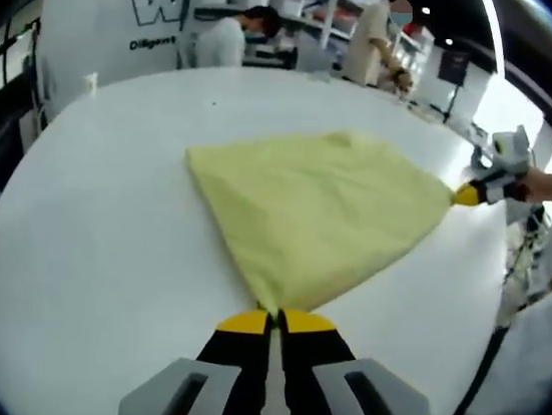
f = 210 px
The additional distance from the camera to the spot at pixel column 311, row 83, beyond the round white worktop @ column 99, row 226, is 66.2 centimeters.
The distance from the camera to the spot at pixel column 205, row 62 is 98.9 centimeters.
The range from the camera to the spot at pixel column 367, row 259 is 17.7 centimeters.
The distance of the spot at pixel column 374, row 353 from the round white worktop @ column 99, row 226 is about 27.3 centimeters.
